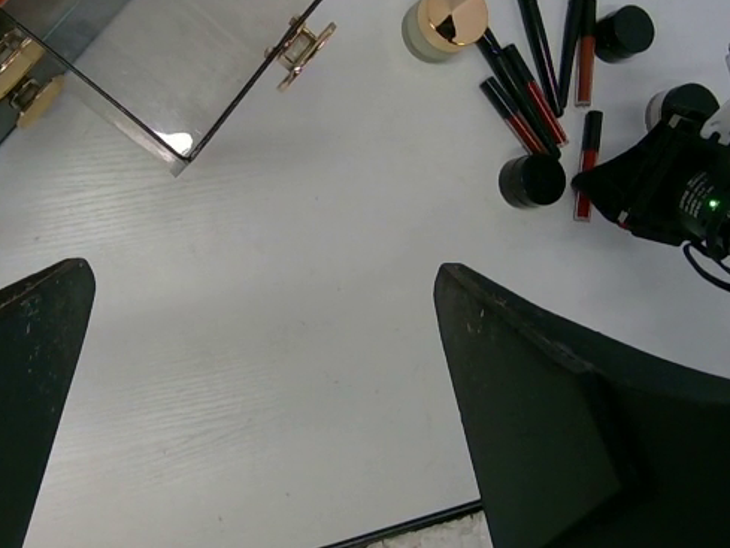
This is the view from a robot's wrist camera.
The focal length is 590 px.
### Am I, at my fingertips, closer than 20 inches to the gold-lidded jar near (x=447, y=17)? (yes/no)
yes

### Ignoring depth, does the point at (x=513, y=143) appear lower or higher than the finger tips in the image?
higher

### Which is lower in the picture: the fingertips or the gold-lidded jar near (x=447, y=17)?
the fingertips

